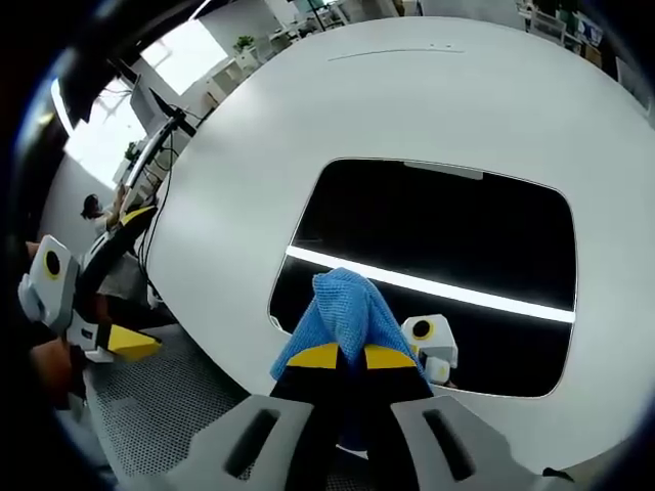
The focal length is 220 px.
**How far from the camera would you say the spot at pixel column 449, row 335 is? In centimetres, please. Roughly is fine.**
11 centimetres.

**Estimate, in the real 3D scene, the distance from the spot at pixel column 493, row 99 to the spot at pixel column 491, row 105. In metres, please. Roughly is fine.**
0.02 metres.

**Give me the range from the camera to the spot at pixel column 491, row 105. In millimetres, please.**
166 millimetres.

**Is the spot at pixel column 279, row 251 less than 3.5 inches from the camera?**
No.

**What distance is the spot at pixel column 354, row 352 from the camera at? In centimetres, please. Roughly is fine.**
9 centimetres.

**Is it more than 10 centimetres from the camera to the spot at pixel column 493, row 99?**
Yes.

